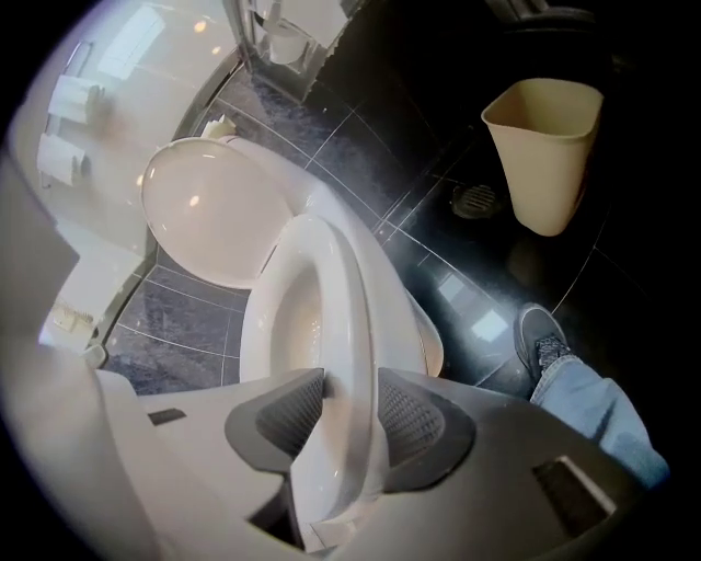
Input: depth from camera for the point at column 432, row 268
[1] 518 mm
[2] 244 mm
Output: [1]
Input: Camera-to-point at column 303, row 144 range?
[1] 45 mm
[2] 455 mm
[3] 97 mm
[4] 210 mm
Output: [2]
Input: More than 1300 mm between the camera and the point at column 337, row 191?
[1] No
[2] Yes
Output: [1]
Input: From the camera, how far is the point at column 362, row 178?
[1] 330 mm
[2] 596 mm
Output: [2]
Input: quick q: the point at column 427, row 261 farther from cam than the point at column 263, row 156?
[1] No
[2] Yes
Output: [2]
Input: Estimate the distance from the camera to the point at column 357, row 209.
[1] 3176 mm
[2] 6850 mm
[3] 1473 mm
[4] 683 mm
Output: [4]
